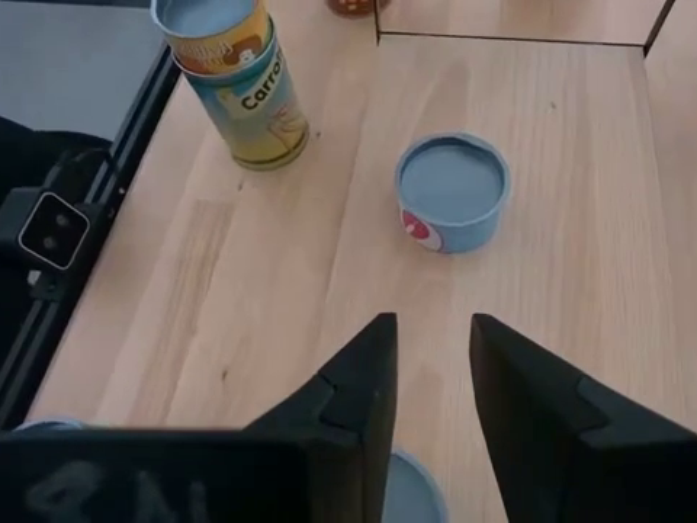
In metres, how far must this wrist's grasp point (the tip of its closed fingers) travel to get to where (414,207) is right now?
0.165

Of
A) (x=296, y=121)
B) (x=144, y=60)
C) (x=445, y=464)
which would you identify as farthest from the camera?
(x=144, y=60)

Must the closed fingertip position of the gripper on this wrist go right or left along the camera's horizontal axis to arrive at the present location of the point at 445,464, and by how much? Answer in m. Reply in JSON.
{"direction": "right", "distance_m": 0.027}

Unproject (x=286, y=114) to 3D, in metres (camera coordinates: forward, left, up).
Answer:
(0.343, 0.043, 0.105)

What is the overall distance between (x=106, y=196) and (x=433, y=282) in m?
0.272

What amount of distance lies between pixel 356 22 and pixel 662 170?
0.297 metres

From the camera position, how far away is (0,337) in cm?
34.7

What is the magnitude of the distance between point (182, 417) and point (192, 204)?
0.526 ft

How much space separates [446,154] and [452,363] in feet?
0.399

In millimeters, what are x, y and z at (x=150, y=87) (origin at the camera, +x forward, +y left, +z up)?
(438, 176, 155)

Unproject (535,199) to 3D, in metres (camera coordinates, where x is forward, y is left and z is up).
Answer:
(0.286, -0.117, 0.039)

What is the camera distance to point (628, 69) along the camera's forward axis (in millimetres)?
319

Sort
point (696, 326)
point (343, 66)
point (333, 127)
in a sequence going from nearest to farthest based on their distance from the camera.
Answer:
point (696, 326) → point (333, 127) → point (343, 66)

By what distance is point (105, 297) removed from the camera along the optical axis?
1.162 feet

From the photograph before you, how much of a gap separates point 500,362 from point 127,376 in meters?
0.302

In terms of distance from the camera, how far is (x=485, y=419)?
91 millimetres

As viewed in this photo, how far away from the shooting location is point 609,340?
0.798 feet

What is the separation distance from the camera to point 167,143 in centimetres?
41.1

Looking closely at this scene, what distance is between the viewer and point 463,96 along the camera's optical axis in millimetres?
329

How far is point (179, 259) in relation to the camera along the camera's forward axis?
35.8cm

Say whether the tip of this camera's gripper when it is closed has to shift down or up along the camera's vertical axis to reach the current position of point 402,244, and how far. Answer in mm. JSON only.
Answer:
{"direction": "up", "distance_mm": 29}

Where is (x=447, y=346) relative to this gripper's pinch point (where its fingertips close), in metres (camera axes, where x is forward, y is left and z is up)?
(0.147, -0.034, -0.028)

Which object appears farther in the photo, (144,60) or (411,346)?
(144,60)

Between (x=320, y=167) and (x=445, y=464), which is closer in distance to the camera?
(x=445, y=464)

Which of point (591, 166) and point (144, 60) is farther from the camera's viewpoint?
point (144, 60)

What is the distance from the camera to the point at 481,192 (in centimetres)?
26.4

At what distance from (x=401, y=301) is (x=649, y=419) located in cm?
21.2
